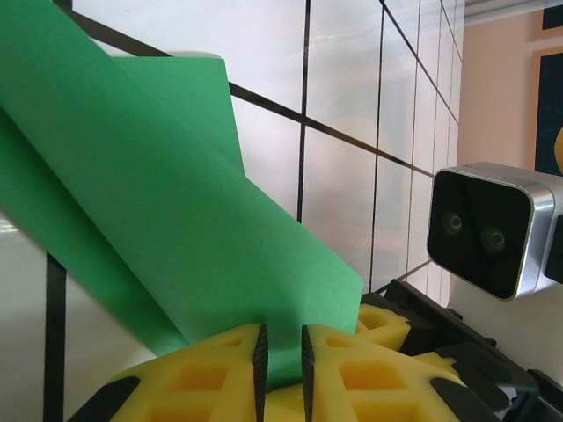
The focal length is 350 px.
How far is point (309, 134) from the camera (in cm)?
15.9
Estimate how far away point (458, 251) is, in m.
0.132
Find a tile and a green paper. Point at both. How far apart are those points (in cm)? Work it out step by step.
Tile: pixel (339, 169), depth ≈ 18.7 cm
Green paper: pixel (217, 254), depth ≈ 8.5 cm
Gap in the image plane ≈ 5.8 cm
Depth gap = 18.7 − 8.5 = 10.2 cm
Total distance = √(gap in the image plane² + depth gap²) = √(5.8² + 10.2²) = 11.7 cm
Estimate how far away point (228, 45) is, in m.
0.112
